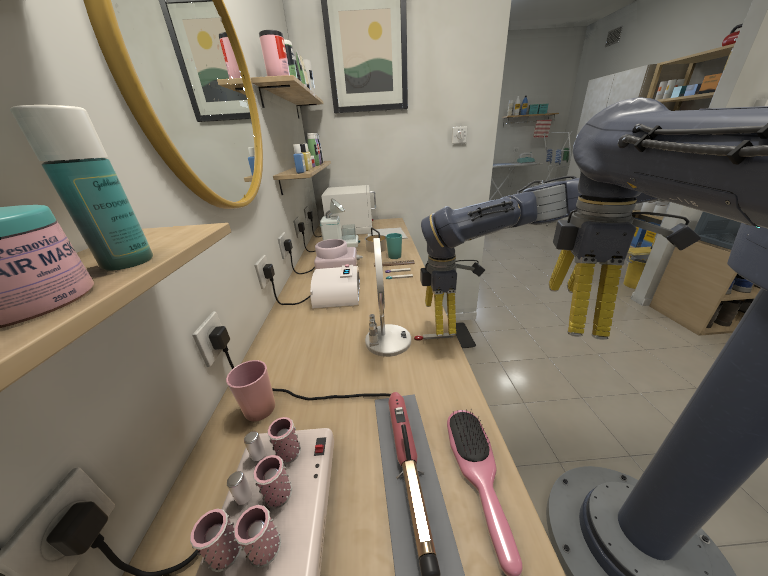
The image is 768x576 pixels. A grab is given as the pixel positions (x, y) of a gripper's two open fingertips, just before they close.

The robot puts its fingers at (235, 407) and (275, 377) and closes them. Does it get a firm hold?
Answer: Yes

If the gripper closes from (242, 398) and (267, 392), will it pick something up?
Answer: No

